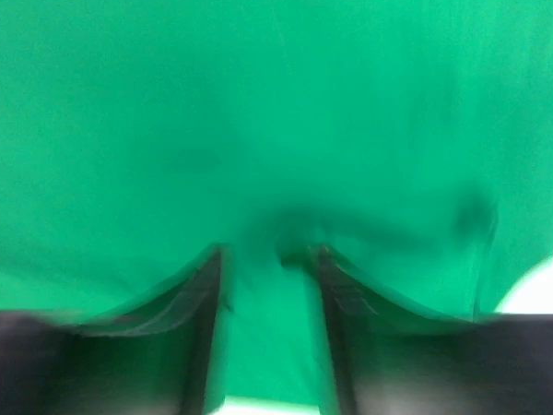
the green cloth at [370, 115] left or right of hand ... right
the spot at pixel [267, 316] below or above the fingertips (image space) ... below
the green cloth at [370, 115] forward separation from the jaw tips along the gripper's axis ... 3.7 inches
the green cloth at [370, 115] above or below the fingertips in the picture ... above
